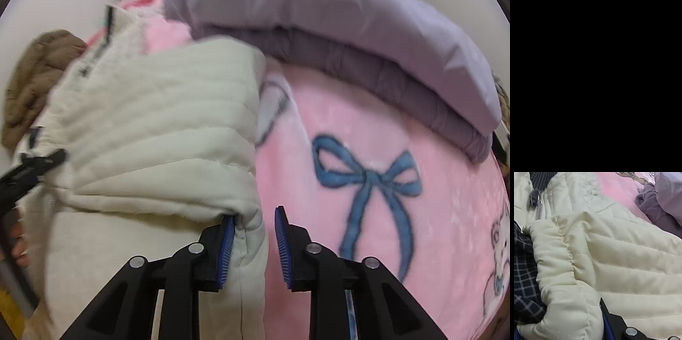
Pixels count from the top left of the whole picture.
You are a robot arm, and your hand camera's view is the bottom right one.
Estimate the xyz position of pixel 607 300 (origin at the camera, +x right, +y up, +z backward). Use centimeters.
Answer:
(0.9, -3.6, -12.3)

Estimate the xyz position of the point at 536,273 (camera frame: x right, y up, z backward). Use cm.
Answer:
(-3.9, -1.1, -9.2)

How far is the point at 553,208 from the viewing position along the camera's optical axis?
16.9 centimetres

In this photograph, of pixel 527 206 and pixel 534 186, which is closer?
pixel 527 206

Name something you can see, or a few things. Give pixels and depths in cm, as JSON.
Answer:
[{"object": "bed", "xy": [618, 172], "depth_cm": 51.1}, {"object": "quilted jacket", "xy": [628, 262], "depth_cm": 14.1}]

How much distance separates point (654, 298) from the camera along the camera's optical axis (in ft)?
0.472

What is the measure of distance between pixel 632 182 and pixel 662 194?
25.5 cm

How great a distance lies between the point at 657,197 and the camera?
292 millimetres

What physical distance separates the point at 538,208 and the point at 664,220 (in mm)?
289

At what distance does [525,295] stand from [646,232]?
140mm

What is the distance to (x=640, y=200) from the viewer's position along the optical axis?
0.373 metres

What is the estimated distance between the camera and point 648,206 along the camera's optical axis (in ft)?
1.145

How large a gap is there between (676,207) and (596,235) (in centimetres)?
24.1

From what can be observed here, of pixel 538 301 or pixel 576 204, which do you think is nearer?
pixel 538 301

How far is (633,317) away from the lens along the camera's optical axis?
125 mm

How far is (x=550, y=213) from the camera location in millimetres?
163

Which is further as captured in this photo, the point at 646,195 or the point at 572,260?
the point at 646,195

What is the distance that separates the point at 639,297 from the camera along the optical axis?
13.7 centimetres
